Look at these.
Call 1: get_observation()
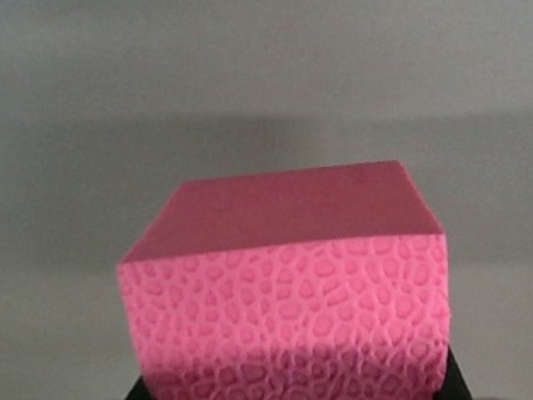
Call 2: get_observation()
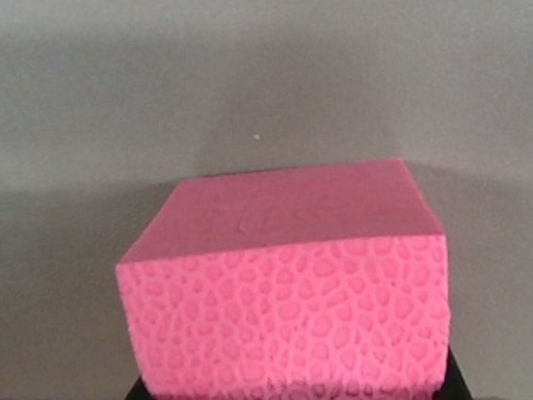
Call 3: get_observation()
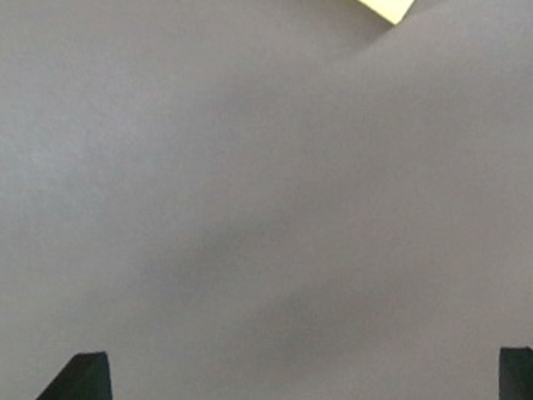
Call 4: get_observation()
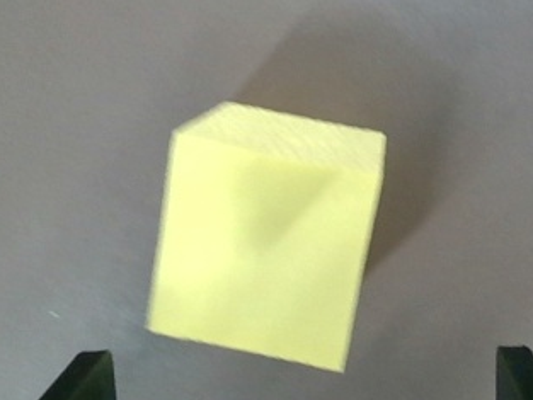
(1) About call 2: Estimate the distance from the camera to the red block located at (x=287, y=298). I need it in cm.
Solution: 12.7
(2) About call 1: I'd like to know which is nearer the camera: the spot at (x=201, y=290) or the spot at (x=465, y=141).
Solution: spot at (x=201, y=290)
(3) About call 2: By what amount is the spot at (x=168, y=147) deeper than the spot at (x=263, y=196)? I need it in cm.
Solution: 2.5
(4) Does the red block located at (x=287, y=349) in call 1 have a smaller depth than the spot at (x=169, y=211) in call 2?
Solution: yep
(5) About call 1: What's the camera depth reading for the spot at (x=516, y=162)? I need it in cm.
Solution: 24.1
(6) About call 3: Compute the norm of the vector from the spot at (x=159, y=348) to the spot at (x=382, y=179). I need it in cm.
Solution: 15.2
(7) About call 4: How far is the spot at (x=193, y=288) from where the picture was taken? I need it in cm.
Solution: 20.6
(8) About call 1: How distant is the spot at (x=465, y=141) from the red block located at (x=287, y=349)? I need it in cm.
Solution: 14.4
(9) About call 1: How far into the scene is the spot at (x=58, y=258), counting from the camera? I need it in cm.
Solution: 28.0
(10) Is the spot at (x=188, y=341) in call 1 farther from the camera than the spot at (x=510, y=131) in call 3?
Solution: nope
